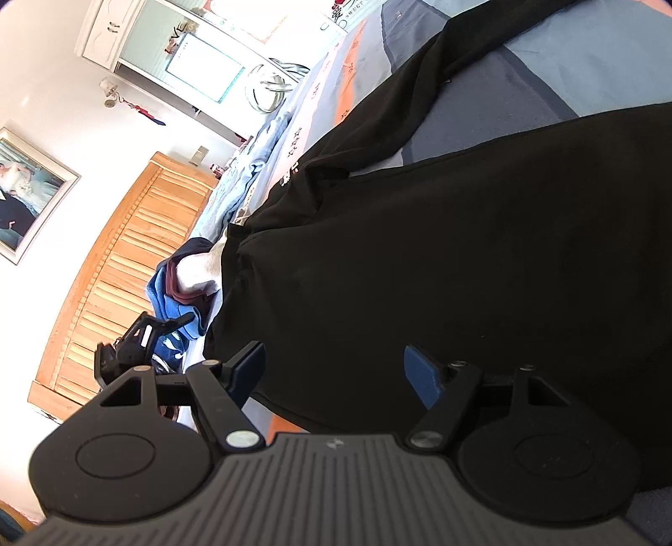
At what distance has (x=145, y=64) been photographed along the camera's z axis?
190.6 centimetres

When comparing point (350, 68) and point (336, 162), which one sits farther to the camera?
point (350, 68)

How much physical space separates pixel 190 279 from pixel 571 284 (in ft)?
2.12

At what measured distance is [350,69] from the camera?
2.199ft

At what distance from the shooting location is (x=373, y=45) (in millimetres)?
641

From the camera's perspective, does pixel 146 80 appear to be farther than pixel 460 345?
Yes

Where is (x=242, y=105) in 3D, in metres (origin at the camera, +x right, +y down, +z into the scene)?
(-0.815, -1.447, 2.343)

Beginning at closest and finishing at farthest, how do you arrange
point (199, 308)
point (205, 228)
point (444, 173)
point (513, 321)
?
1. point (513, 321)
2. point (444, 173)
3. point (199, 308)
4. point (205, 228)

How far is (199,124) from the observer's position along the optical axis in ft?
7.96

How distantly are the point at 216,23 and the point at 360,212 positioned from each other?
2567 mm

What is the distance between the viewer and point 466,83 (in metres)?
0.25

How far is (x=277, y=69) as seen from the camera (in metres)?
2.09

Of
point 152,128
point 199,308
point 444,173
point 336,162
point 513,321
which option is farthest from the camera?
point 152,128

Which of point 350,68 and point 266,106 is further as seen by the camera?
point 266,106

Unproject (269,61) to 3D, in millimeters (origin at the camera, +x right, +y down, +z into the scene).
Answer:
(-537, -1669, 2026)

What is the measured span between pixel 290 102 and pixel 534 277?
56.26 inches

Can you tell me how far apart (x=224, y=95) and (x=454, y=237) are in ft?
9.07

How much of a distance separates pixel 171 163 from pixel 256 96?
95.6 cm

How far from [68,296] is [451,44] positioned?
5.809ft

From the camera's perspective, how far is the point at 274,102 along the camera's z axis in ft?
7.64

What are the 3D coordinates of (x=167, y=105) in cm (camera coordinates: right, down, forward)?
(-152.1, -150.1, 221.0)

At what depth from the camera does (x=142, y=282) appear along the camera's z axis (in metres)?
1.45

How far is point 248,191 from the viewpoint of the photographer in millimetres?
889
